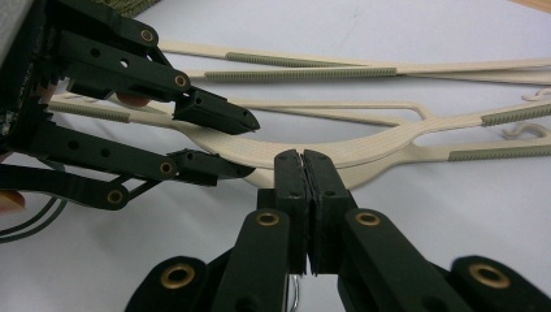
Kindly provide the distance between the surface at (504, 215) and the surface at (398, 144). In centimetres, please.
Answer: Taking depth into account, the surface at (504, 215) and the surface at (398, 144) are 9.3cm apart.
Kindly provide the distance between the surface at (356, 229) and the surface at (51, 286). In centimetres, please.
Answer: Taking depth into account, the surface at (356, 229) and the surface at (51, 286) are 19.1cm apart.
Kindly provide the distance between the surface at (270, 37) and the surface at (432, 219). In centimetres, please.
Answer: Taking depth into account, the surface at (270, 37) and the surface at (432, 219) are 19.8cm apart.
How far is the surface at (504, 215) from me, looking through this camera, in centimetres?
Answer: The camera is separated from the surface at (504, 215) by 16.7cm.
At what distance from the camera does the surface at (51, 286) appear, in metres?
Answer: From the viewpoint of this photo, the surface at (51, 286) is 0.165m away.
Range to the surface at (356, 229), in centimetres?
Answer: Along the camera's viewing axis, the surface at (356, 229) is 6.4cm out.
